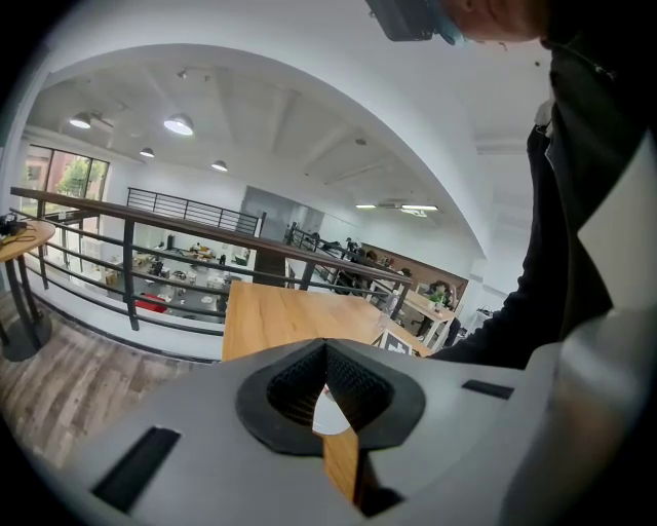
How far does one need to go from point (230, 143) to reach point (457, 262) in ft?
26.427

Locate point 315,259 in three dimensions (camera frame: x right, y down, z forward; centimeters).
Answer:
(-6.8, -3.7, 107.3)

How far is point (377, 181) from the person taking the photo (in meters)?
4.289

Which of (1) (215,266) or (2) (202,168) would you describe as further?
(2) (202,168)

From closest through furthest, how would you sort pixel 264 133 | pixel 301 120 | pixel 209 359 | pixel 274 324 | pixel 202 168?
1. pixel 274 324
2. pixel 209 359
3. pixel 301 120
4. pixel 264 133
5. pixel 202 168

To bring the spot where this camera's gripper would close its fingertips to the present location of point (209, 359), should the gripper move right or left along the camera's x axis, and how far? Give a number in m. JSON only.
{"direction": "left", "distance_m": 0.787}

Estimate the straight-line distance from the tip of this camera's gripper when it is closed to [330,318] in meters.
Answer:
0.690

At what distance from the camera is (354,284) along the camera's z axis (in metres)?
2.845

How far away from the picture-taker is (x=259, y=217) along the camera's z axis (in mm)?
5856

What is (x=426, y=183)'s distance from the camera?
1454 mm

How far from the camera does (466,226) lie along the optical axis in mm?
1991

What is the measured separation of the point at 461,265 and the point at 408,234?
2125 mm

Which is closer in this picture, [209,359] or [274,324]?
[274,324]

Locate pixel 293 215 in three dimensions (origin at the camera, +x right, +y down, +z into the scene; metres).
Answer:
(-1.377, -2.115, 6.382)

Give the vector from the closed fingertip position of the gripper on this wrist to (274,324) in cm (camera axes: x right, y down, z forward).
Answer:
(-20.8, 18.1, 46.7)

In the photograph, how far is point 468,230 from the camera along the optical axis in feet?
6.824

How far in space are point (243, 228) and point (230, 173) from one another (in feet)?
6.862

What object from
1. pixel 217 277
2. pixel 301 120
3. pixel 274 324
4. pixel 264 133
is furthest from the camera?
pixel 217 277

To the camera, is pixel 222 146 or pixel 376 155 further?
pixel 222 146

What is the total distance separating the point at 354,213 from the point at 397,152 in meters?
5.214

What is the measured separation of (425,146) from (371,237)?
549.0cm

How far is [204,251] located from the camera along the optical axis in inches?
288.79

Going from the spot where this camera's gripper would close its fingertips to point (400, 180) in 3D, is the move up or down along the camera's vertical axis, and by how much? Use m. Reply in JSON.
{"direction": "up", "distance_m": 2.345}

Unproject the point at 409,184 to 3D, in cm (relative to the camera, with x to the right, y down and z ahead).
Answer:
(228.5, -220.2, 368.2)

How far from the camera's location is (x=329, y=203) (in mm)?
6264

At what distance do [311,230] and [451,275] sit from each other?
5.498 metres

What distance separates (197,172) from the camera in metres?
4.113
